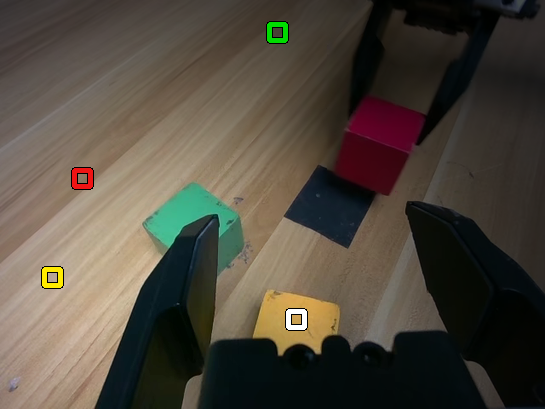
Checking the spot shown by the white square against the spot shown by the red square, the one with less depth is the spot shown by the white square.
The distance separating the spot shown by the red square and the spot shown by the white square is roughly 20.0 cm.
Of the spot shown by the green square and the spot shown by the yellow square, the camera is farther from the spot shown by the green square.
